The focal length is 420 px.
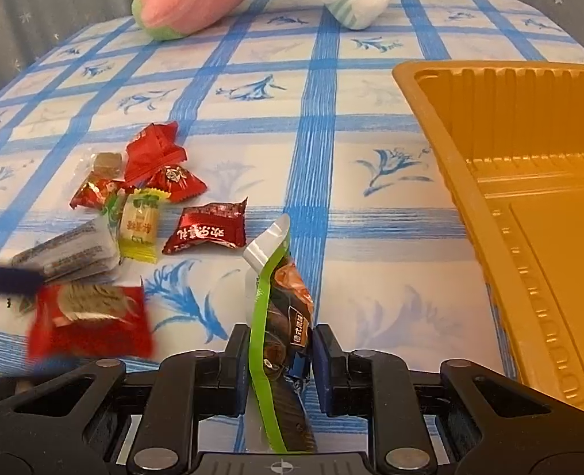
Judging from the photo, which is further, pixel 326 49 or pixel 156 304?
pixel 326 49

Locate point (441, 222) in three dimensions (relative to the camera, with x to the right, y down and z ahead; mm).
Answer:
(86, -9, 238)

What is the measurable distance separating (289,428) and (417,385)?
0.043 metres

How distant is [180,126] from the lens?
33.8cm

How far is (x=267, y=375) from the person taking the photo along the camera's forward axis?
0.383 feet

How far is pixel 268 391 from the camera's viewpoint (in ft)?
0.374

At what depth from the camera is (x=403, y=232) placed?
235mm

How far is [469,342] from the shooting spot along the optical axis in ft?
0.601

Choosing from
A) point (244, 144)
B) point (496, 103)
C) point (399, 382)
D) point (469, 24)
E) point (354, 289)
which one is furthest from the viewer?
point (469, 24)

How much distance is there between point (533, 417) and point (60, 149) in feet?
1.308

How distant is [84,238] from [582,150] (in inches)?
13.58

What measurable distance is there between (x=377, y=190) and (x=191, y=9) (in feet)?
1.143

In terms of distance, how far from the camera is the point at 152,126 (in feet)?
0.990

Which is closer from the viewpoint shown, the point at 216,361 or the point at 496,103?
the point at 216,361

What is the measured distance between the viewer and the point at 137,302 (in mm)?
194

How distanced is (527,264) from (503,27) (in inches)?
15.36

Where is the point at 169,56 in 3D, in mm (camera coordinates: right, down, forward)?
(-145, -216, 467)

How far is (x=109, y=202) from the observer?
0.855 feet

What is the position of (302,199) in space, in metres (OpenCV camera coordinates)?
(0.007, -0.023, 0.264)

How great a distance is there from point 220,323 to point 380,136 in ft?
0.586

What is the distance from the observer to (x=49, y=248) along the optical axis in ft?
0.748

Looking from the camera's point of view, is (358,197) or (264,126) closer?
(358,197)

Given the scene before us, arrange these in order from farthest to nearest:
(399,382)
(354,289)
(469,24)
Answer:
(469,24) > (354,289) > (399,382)
